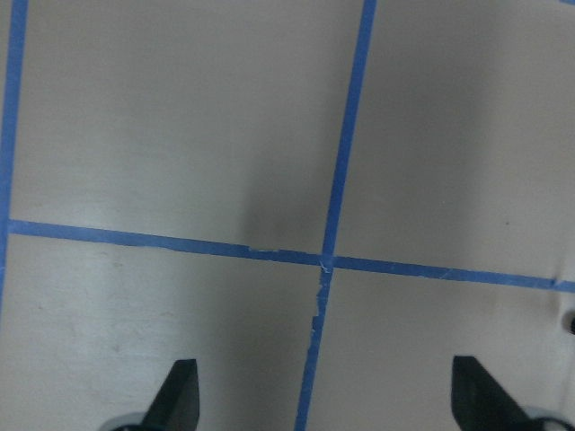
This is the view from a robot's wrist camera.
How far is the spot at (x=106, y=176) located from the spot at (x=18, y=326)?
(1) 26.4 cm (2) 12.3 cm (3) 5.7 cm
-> 2
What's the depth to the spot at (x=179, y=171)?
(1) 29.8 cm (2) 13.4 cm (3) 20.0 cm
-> 1
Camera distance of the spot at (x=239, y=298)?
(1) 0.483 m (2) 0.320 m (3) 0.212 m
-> 2
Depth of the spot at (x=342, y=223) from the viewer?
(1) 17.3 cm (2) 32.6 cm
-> 2
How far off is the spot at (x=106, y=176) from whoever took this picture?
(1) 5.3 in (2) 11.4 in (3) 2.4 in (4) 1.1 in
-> 2
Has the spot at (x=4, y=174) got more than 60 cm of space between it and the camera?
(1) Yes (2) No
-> 2
